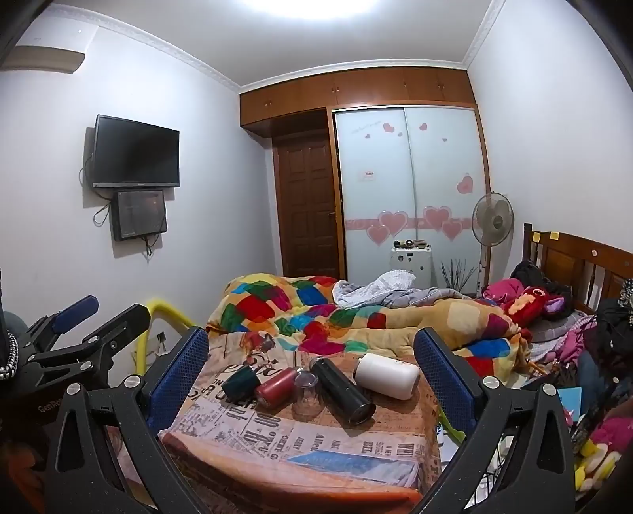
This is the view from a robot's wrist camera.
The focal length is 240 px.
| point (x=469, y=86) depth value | 5 ft. |
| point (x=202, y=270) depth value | 6 ft. |
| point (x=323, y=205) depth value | 10 ft. |
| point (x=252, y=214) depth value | 9 ft. |
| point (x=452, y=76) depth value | 5 ft. |
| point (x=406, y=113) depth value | 6 ft. |
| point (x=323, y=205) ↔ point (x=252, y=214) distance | 3 ft. |
